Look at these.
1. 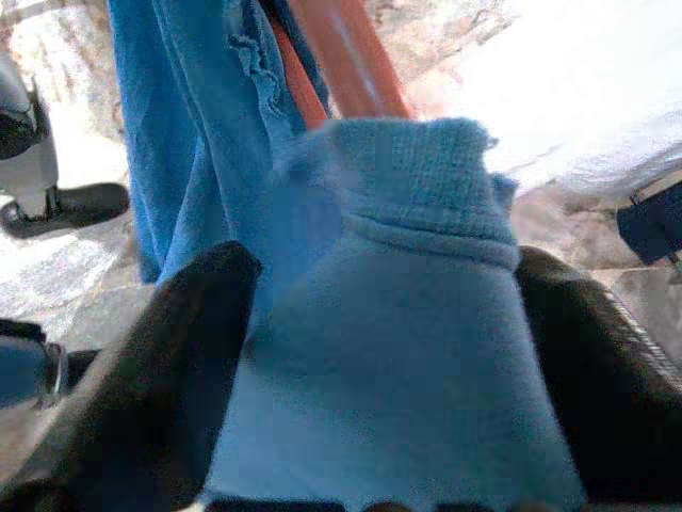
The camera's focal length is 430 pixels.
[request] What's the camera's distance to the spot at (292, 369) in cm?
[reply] 7.8
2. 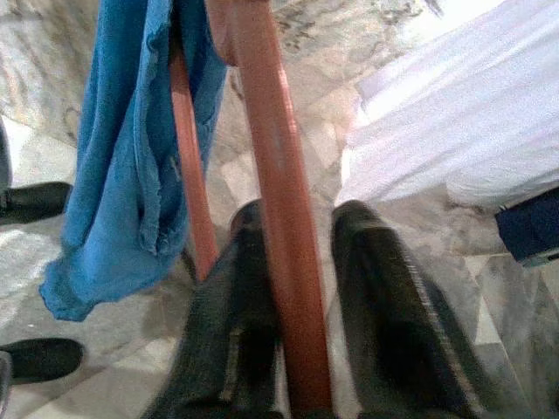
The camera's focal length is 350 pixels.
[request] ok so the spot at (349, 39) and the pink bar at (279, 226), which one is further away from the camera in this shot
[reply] spot at (349, 39)
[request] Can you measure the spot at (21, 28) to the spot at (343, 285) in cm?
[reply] 94.9
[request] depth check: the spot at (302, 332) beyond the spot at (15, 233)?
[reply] no
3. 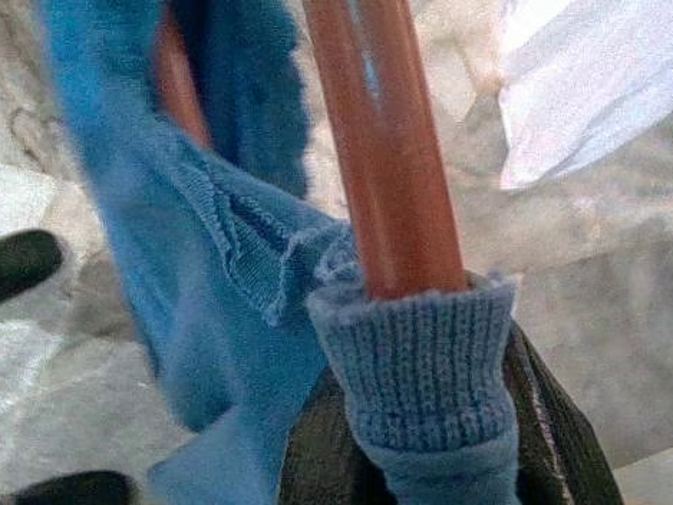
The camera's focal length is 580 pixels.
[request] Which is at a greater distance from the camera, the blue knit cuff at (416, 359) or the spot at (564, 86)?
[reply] spot at (564, 86)
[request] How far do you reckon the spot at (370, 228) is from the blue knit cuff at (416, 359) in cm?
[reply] 1.5
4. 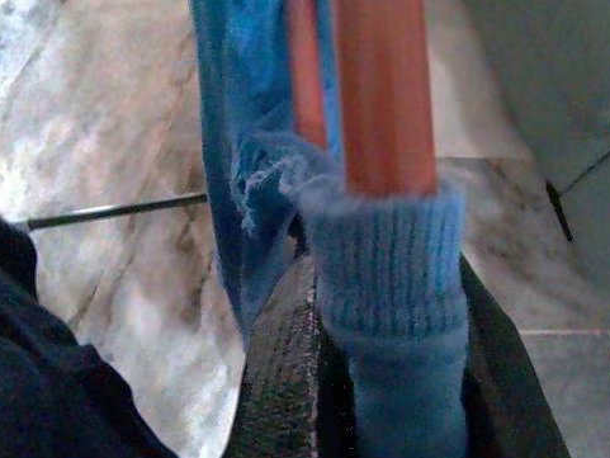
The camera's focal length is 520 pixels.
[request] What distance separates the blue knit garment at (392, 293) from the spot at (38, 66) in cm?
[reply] 105.0
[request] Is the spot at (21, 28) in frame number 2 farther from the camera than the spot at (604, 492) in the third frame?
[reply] yes
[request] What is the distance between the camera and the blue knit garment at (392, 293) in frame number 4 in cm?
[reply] 5.7
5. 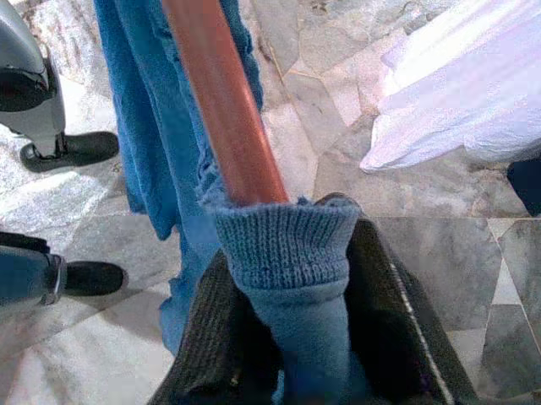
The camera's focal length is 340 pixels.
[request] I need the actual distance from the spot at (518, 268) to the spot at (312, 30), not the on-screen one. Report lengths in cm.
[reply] 88.4
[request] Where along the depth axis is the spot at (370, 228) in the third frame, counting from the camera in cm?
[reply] 6.2
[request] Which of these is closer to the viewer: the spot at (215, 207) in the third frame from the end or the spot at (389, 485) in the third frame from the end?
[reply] spot at (389, 485) in the third frame from the end
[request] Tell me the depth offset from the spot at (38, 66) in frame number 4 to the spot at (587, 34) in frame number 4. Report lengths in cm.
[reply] -38.7
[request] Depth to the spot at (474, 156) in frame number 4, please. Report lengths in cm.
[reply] 82.5
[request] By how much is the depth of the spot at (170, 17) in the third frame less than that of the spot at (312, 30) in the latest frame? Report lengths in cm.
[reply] 82.1
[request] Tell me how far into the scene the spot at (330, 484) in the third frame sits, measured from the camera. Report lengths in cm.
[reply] 6.0
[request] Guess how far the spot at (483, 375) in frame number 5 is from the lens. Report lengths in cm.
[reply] 86.2
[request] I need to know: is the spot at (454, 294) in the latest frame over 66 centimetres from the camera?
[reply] yes
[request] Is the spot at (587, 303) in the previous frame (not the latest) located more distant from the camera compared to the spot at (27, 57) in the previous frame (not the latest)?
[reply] no
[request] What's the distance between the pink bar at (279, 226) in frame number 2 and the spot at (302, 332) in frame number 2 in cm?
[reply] 1.9
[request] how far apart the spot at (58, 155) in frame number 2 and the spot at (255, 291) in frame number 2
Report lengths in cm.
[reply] 76.9
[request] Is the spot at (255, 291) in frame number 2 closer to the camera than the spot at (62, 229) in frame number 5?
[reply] yes
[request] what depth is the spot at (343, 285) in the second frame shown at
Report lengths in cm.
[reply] 7.7
